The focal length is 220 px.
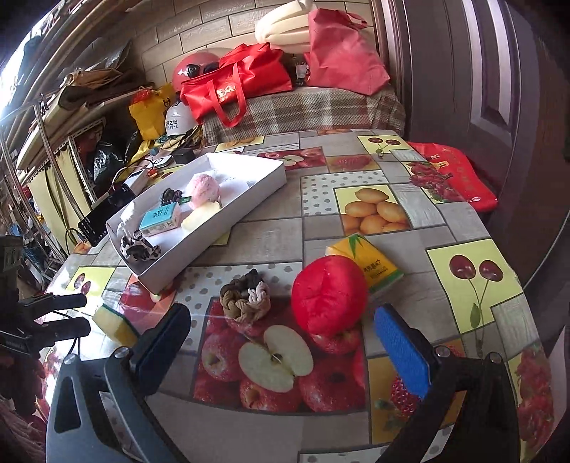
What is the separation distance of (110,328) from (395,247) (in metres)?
0.35

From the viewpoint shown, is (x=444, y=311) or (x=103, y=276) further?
(x=103, y=276)

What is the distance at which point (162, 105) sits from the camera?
76.1 cm

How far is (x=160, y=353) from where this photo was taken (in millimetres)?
71

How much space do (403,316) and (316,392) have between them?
109 millimetres

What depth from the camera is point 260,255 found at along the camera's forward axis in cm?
27.7

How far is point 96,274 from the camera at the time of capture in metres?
0.30

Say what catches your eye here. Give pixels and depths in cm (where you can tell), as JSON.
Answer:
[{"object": "white box", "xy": [246, 204], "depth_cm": 32.9}, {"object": "yellow tissue pack", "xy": [370, 261], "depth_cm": 20.8}, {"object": "dark door", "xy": [499, 89]}, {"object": "red soft ball", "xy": [329, 295], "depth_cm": 16.1}, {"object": "braided brown scrunchie", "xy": [246, 297], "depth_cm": 21.8}, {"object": "white helmet", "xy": [177, 119], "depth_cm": 76.8}]

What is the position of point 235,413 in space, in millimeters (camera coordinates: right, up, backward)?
(-40, -148, -142)

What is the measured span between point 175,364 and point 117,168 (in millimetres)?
1097

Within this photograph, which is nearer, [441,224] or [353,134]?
[441,224]

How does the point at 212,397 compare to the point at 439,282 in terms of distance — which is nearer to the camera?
the point at 212,397

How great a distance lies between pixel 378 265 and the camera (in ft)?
0.67

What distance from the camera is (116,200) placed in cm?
39.7

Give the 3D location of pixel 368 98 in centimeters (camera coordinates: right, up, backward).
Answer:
(27.0, 45.0, -54.5)

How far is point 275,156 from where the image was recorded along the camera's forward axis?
1.646ft

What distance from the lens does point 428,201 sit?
0.952ft

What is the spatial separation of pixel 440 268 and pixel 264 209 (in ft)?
0.88
